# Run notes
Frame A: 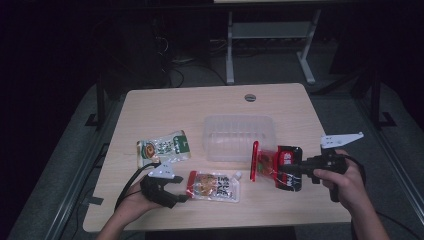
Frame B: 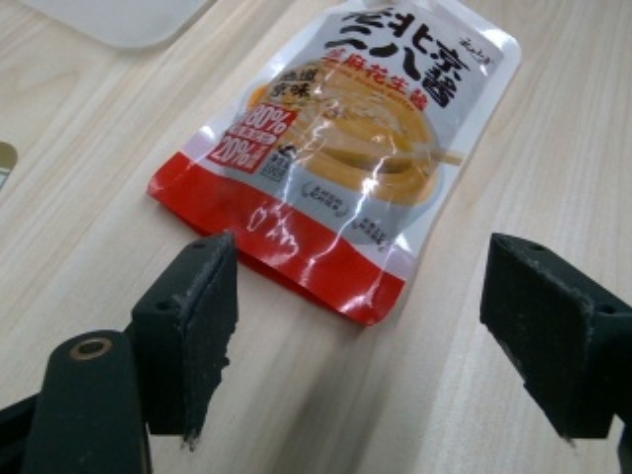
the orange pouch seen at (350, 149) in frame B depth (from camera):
14.9cm
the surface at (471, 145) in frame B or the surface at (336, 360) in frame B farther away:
the surface at (471, 145) in frame B
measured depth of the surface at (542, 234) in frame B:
16.4cm
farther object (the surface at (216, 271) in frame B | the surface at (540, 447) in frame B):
the surface at (540, 447) in frame B
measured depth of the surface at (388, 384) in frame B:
13.6cm
